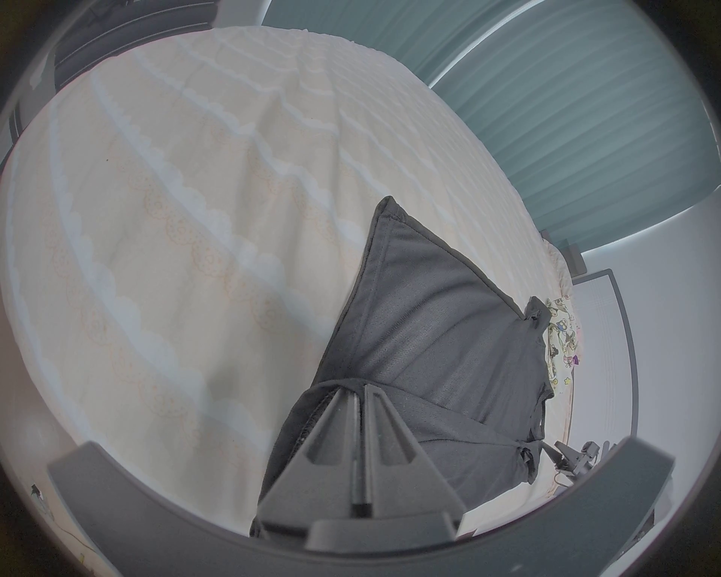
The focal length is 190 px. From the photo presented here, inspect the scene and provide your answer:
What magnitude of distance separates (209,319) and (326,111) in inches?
9.81

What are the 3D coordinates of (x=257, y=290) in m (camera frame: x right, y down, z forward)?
(-0.060, 0.001, 0.106)

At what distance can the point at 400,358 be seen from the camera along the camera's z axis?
5.57 inches

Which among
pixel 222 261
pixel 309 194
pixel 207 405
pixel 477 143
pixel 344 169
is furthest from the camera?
pixel 477 143

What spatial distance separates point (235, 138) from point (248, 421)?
0.678ft

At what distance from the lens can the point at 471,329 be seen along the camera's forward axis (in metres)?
0.207

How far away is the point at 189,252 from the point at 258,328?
0.206 ft

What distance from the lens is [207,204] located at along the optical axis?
10.2 centimetres

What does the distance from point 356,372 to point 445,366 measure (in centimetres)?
9.5

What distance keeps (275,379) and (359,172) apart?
0.197 meters

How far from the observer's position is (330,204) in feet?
0.486

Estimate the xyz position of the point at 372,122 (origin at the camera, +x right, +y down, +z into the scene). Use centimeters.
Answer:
(1.8, -24.6, 23.5)

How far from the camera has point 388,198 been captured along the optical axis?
0.176 meters

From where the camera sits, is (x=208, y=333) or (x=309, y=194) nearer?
(x=208, y=333)

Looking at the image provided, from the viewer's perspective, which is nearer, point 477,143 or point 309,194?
point 309,194

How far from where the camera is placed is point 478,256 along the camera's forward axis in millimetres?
278

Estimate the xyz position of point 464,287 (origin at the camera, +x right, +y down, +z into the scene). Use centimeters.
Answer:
(12.3, -0.1, 21.5)

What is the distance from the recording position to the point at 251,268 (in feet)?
0.355

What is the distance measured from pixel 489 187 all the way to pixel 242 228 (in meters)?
0.654

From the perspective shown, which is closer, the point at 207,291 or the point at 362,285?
the point at 207,291

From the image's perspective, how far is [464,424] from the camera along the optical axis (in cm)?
14.9

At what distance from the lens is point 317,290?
12.9 centimetres

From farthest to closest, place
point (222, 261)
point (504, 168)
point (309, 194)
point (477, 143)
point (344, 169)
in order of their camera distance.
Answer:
point (504, 168)
point (477, 143)
point (344, 169)
point (309, 194)
point (222, 261)
